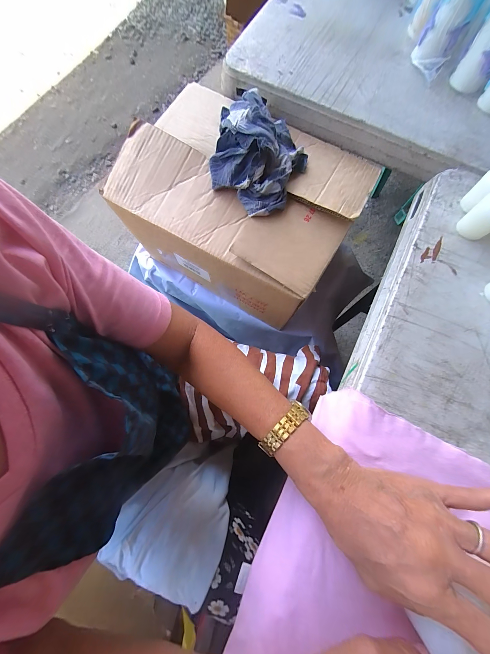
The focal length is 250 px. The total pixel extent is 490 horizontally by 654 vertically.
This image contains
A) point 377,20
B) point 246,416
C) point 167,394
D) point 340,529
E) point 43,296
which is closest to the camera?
point 43,296

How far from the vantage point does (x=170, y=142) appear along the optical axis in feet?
1.300

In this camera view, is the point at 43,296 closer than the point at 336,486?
Yes

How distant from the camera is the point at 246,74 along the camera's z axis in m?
0.429

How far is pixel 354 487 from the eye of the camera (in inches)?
7.86

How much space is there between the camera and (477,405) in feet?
0.881

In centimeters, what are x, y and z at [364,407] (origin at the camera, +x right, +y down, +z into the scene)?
(12.2, 8.3, 26.1)

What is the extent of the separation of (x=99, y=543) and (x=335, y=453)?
0.210 meters

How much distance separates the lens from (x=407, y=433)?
0.256 metres

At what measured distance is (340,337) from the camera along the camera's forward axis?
1.095 m

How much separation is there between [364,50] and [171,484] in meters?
0.784

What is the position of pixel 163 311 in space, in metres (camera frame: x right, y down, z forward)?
(-0.078, -0.015, 0.243)

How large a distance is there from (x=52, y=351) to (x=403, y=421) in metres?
0.312

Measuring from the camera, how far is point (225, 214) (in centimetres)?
39.0

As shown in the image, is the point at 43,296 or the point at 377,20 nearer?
the point at 43,296

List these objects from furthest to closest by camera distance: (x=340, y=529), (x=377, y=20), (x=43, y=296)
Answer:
(x=377, y=20) → (x=340, y=529) → (x=43, y=296)

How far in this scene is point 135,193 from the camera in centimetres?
40.3

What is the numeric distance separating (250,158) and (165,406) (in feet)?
1.215

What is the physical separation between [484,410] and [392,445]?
11.0 centimetres

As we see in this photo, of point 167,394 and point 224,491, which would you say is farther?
point 224,491

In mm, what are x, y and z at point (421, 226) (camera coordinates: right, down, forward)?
(233, -133, 336)

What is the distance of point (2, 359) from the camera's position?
137 millimetres

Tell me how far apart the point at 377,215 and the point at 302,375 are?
1.231m
